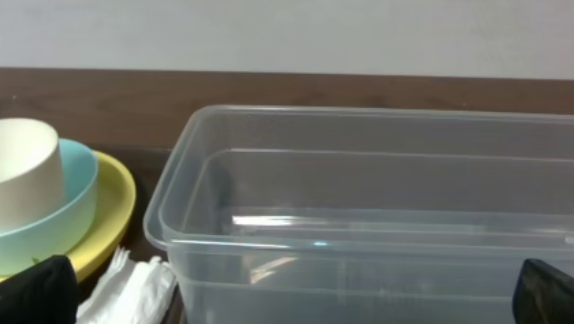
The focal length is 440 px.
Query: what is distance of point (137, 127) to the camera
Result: 48.5 cm
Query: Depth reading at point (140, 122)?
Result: 49.4 cm
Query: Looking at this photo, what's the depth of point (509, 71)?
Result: 59.3 cm
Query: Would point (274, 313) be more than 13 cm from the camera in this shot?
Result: yes
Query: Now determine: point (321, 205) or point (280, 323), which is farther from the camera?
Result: point (321, 205)
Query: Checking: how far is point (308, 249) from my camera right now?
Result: 20.7 cm
